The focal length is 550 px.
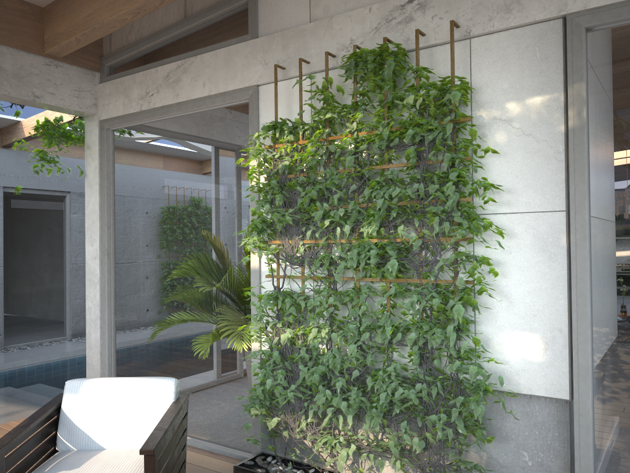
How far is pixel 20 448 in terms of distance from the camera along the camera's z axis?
2.80 m

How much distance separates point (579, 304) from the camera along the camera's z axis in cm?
266

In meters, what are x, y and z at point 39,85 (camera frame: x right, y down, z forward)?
(-2.23, -1.22, 4.42)

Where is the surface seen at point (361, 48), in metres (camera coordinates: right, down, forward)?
(0.27, -1.11, 3.21)

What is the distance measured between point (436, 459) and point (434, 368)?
62 centimetres

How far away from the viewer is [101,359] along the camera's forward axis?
4.82 m

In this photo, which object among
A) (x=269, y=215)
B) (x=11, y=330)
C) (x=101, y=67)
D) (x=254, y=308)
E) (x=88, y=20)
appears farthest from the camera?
(x=11, y=330)

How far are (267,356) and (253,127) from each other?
1.58 m

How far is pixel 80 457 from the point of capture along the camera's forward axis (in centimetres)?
291

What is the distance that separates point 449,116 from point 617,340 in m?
1.38

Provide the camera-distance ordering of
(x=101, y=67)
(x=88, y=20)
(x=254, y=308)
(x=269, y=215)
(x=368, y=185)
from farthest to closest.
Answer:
(x=101, y=67), (x=88, y=20), (x=254, y=308), (x=269, y=215), (x=368, y=185)

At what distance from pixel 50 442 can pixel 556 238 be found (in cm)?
299

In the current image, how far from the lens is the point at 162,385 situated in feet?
10.4

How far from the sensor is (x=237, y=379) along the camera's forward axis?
156 inches

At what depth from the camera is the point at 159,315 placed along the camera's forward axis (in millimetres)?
4457

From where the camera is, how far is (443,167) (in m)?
3.08

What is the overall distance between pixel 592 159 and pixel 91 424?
3010 millimetres

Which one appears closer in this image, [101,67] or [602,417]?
[602,417]

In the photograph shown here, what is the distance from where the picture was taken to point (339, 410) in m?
3.27

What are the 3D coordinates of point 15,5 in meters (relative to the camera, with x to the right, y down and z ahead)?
(-2.33, -1.80, 4.25)

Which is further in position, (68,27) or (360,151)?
(68,27)

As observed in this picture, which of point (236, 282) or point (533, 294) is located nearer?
point (533, 294)

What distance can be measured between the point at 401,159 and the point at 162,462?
208 cm
